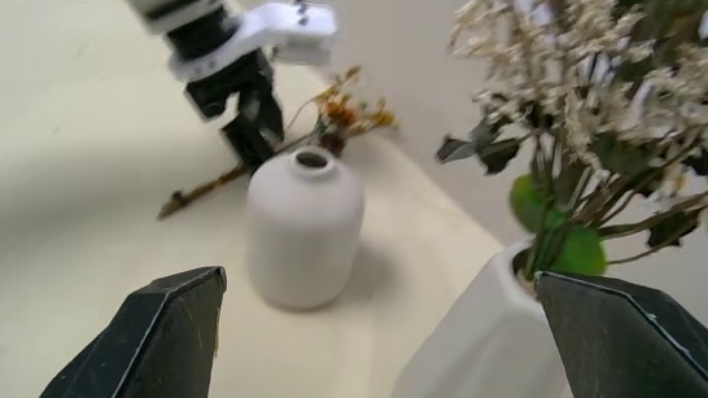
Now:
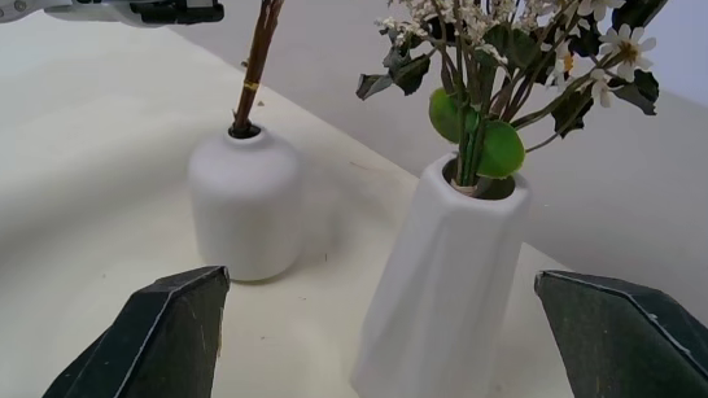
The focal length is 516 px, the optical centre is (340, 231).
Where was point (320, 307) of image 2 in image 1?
[355, 349]
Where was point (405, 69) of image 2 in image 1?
[491, 149]
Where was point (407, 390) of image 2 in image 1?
out of view
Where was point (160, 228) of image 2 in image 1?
[212, 233]
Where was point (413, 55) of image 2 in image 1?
[504, 134]
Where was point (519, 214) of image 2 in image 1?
hidden
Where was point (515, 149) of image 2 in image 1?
[595, 259]
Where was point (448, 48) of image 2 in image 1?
[543, 138]
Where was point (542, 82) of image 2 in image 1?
[645, 195]
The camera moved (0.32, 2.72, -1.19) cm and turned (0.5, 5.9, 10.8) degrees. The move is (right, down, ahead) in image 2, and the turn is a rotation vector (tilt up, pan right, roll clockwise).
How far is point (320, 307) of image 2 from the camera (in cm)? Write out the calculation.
Same point in image 1: (355, 349)
Lens distortion: small
With the camera's turn undone = (355, 349) rotated by (-0.5, -5.9, -10.8) degrees = (324, 354)
Shift in y = 354 - 307 = 47 px
Pixels from centre = 354 - 231 = 123 px
Depth = (focal length * move down - pixels from centre * move ahead) / shift = (516 * 2.72 - 123 * (-1.19)) / 47 = (1403.52 - (-146.37)) / 47 = 1549.89 / 47 = 33.0 cm
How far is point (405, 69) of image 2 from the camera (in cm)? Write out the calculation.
Same point in image 1: (491, 149)
Lens distortion: small
With the camera's turn undone = (491, 149) rotated by (-0.5, -5.9, -10.8) degrees = (418, 134)
Shift in y = 134 - 69 = 65 px
Pixels from centre = 134 - 231 = -97 px
Depth = (focal length * move down - pixels from centre * move ahead) / shift = (516 * 2.72 - (-97) * (-1.19)) / 65 = (1403.52 - 115.43) / 65 = 1288.09 / 65 = 19.8 cm
